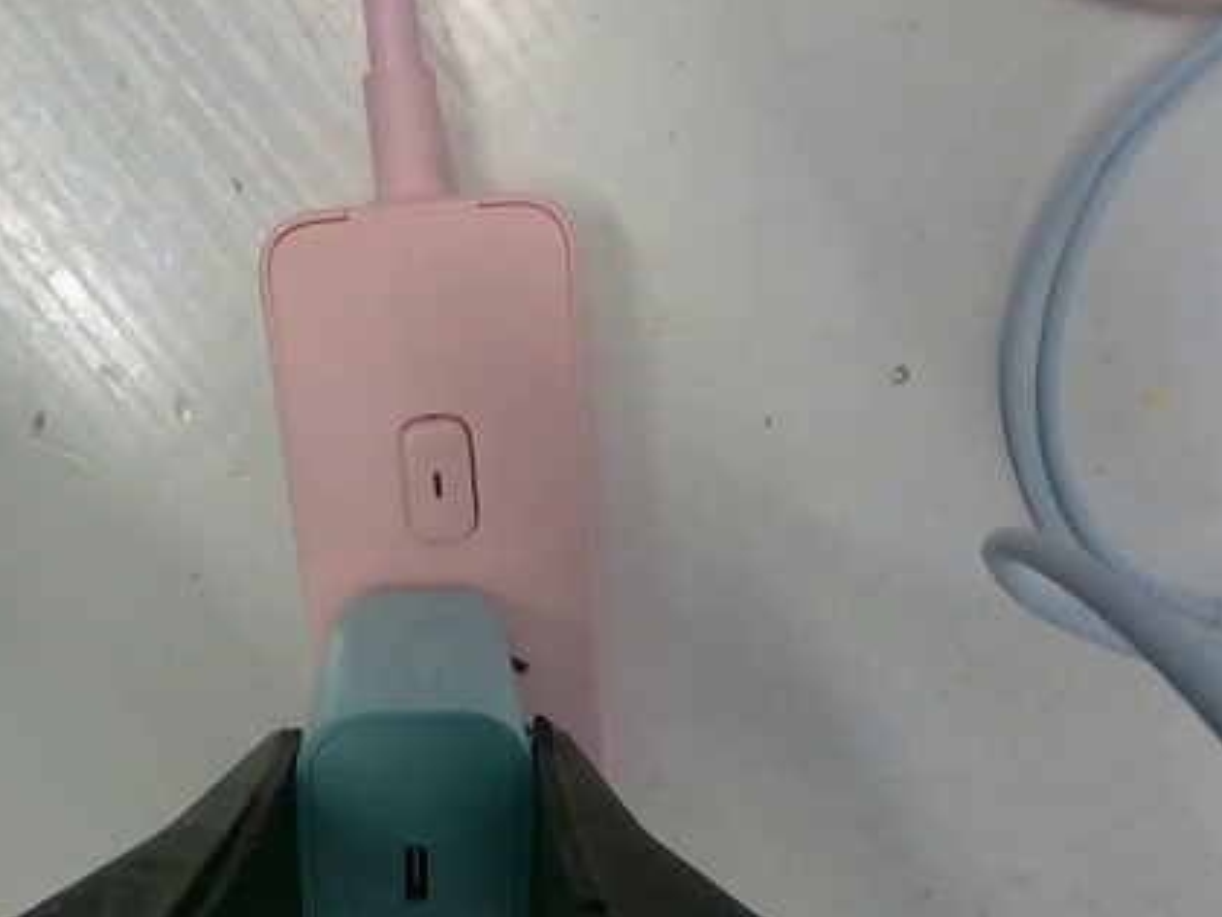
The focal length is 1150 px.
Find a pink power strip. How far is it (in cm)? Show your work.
Position in the image: (420, 307)
Edges: (272, 353), (577, 329)
Size in pixels = √((577 − 272)² + (353 − 329)²) = 306 px
Actual size ≈ 4.3 cm
Distance from the camera = focal length × actual size ÷ size in pixels = 1150 × 4.3 ÷ 306 = 16.2 cm
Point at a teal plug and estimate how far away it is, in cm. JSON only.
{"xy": [414, 793], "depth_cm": 13.2}
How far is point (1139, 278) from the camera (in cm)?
18.3
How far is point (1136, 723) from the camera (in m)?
0.210
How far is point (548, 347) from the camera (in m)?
0.160
